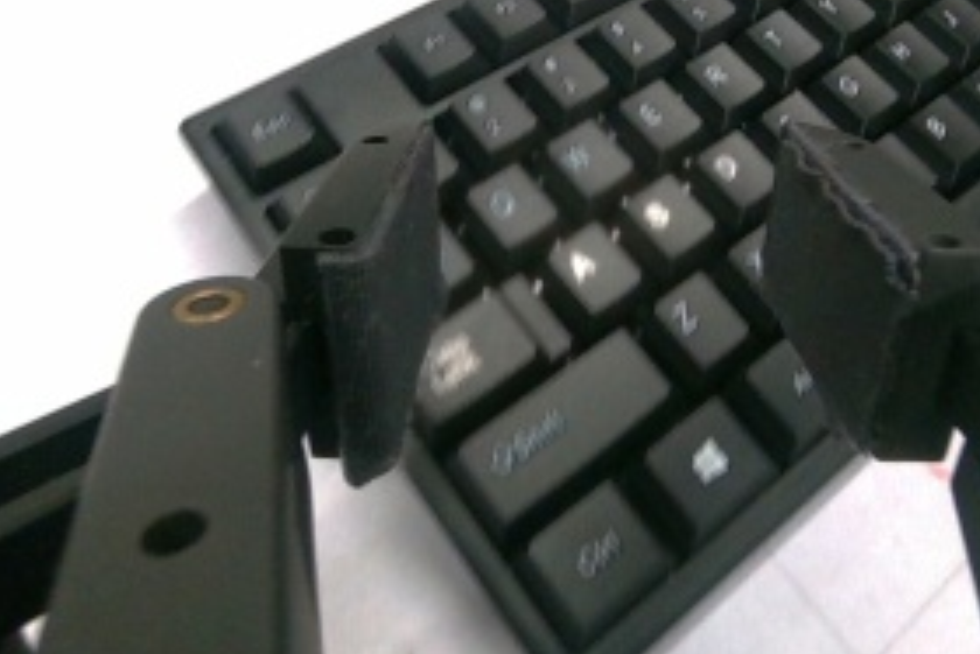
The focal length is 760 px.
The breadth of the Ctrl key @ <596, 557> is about 20mm.
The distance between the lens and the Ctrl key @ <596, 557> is 117mm.
